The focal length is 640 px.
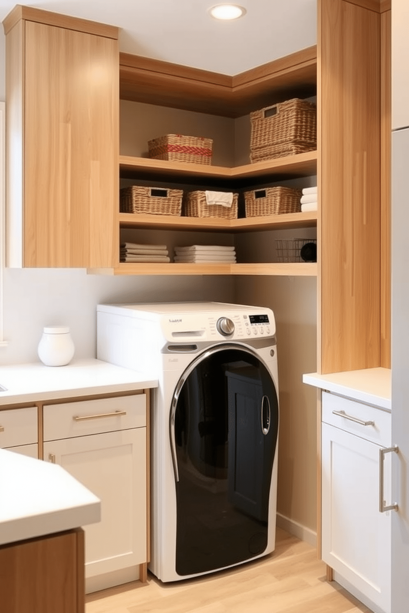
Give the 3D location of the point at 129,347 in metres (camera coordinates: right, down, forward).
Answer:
(-0.35, 0.19, 2.98)

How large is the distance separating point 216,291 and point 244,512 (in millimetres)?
1341

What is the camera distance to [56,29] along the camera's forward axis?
2.71m

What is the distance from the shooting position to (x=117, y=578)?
110 inches

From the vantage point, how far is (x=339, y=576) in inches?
109

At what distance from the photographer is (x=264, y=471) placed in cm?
298

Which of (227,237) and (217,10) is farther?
(227,237)

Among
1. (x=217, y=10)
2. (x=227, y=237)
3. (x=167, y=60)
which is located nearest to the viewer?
(x=217, y=10)

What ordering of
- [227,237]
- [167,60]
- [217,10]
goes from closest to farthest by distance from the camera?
[217,10] → [167,60] → [227,237]

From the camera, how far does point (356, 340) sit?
110 inches

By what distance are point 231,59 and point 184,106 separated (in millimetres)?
539

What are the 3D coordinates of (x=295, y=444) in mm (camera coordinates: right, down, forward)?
(479, 729, 3355)

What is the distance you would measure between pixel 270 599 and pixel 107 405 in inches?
42.3

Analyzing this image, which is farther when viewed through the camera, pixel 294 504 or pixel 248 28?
pixel 294 504

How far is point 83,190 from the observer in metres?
2.82

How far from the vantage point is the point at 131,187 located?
3086 millimetres

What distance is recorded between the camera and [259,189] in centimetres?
344

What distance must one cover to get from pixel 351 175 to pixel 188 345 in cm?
101

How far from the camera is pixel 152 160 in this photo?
308 cm

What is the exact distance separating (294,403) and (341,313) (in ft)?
2.63

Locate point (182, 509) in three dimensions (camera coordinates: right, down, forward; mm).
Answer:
(-98, 888, 2779)

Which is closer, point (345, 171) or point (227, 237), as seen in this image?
point (345, 171)

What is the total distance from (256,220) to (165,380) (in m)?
0.98
